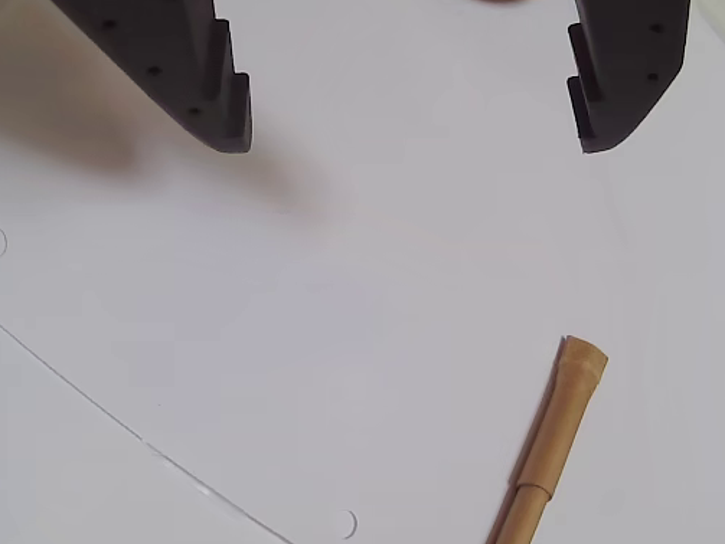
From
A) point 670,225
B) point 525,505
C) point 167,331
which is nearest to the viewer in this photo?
point 167,331

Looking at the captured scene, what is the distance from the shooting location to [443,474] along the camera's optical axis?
176 millimetres

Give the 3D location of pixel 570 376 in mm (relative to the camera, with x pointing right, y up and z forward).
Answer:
(124, -63, 217)

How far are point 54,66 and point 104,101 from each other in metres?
0.022

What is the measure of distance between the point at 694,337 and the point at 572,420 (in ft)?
0.522

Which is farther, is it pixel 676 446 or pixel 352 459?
pixel 676 446

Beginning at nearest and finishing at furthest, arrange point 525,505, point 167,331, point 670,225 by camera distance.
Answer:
point 167,331 → point 525,505 → point 670,225

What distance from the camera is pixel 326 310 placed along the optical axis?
0.166 m

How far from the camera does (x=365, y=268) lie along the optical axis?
0.178m

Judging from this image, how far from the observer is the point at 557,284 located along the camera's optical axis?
0.232m

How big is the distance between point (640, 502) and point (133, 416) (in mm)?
296

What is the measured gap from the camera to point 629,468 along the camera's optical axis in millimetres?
231

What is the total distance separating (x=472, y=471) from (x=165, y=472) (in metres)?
0.142

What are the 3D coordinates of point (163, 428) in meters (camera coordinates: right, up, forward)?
(-0.075, -0.059, 0.130)

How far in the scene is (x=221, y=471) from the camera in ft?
0.446

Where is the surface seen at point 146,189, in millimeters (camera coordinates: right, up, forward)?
(-89, 34, 143)

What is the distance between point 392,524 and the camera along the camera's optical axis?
0.532 feet

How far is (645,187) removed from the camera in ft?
0.948

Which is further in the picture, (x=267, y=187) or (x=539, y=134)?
(x=539, y=134)

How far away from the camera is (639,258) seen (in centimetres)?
27.0

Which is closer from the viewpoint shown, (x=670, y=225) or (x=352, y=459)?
(x=352, y=459)

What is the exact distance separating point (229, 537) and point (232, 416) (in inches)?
1.69

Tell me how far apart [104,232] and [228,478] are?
107 mm
